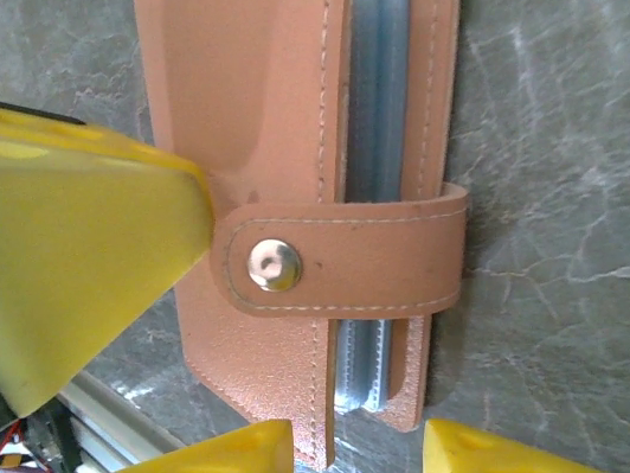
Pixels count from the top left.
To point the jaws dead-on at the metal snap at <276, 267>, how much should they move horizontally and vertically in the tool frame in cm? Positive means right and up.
[-1.5, 3.7]

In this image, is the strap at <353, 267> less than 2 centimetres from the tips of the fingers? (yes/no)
No.

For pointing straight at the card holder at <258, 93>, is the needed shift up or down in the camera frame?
up

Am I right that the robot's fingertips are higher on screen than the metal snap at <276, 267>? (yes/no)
No.

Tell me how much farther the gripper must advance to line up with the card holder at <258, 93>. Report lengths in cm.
2.5

